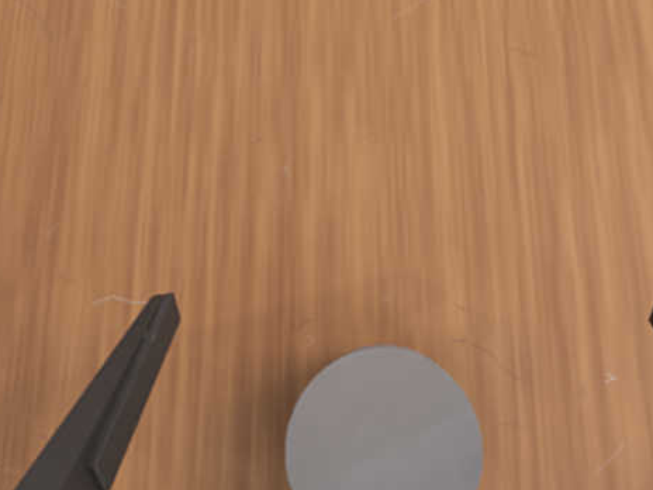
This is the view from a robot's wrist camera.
please estimate depth for the cylinder at column 383, row 451
Give it in centimetres. No need to be exact. Digits only.
12
Along the viewing direction, how far away is the point at column 608, row 187, in centimetres? No need to be exact. Digits only.
15
Tell me the distance between the point at column 189, row 103 and the cylinder at column 383, row 451. Give it in centimetres. No need to be exact. Digits only.
11
From the camera, how far is the point at column 393, row 221, in centimetres? No need to be exact. Digits only.
15
